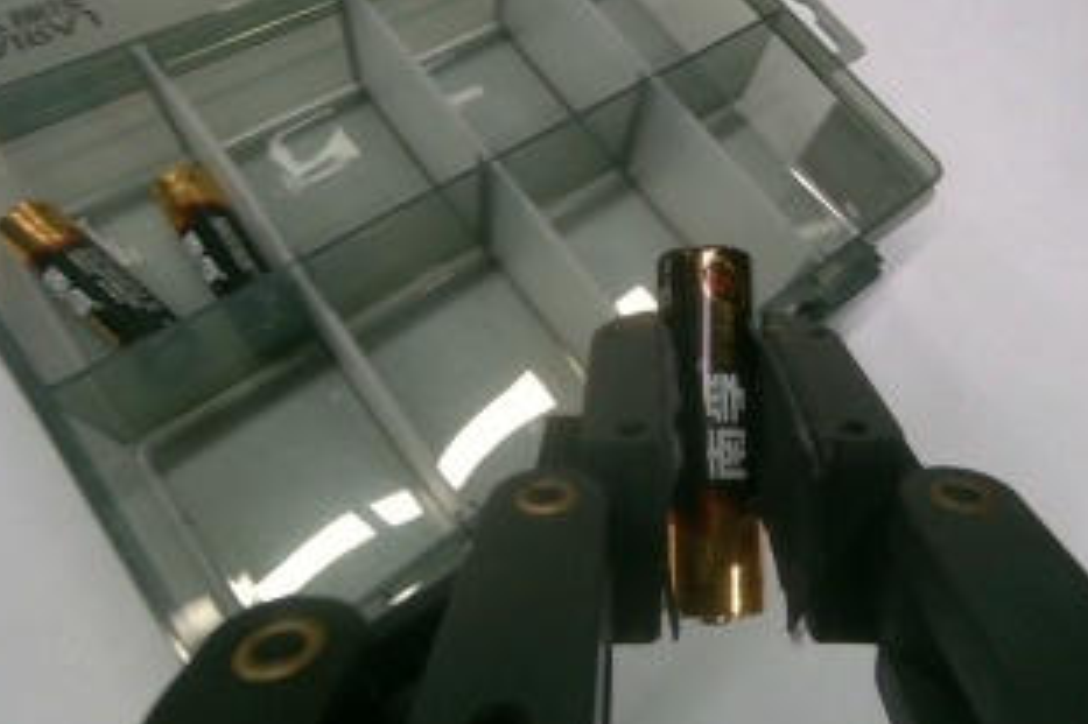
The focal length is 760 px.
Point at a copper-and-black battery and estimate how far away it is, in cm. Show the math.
Pixel: (704, 302)
Edge pixels: (705, 250), (720, 620)
Apparent size = sqrt((720 - 705)^2 + (620 - 250)^2) = 370 px
True size ≈ 4.9 cm
Distance = focal length * true size / apparent size = 760 * 4.9 / 370 = 10.1 cm
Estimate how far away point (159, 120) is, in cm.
19.8
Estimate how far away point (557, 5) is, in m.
0.203
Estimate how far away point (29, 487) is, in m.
0.163
